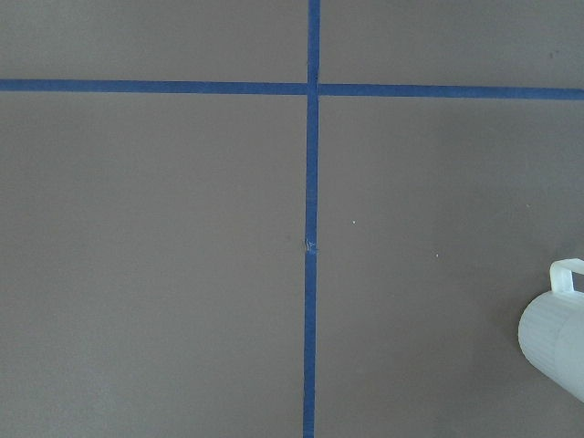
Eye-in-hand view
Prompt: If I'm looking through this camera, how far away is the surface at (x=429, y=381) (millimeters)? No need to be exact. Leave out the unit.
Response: 372

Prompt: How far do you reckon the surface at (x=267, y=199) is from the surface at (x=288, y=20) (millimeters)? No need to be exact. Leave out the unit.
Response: 150

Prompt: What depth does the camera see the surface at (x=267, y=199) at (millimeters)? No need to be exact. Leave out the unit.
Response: 360

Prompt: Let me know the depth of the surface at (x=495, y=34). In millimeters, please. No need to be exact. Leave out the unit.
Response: 357

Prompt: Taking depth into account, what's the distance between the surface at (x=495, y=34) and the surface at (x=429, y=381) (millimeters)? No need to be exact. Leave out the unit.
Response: 304

